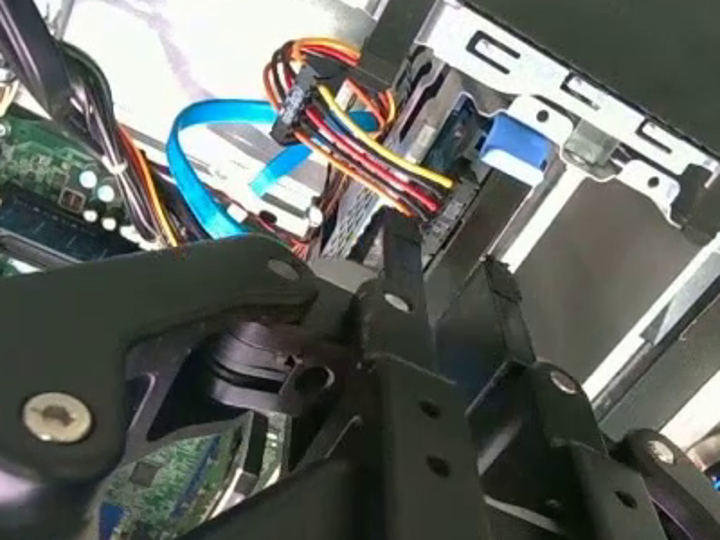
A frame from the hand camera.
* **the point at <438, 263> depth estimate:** 20.6 cm
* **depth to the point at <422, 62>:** 25.6 cm
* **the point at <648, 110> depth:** 16.1 cm
